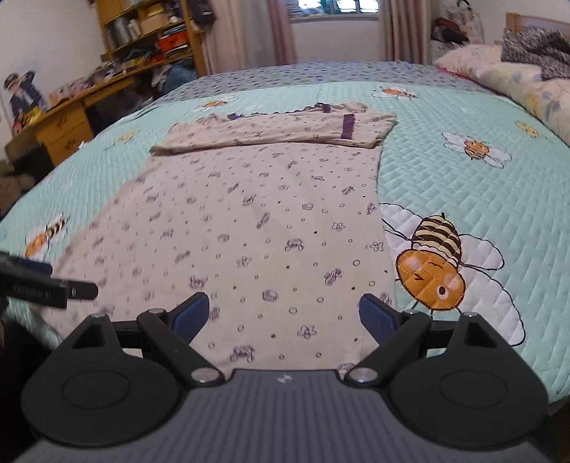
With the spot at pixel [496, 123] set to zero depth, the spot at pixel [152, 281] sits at -24.4 cm.
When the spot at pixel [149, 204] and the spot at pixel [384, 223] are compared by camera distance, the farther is the spot at pixel [149, 204].
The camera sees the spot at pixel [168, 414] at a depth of 4.2 cm.
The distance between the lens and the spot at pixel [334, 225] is 27.8 cm.
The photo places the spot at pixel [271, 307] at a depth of 21.7 cm.
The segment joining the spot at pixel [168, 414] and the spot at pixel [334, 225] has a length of 25.2 cm.
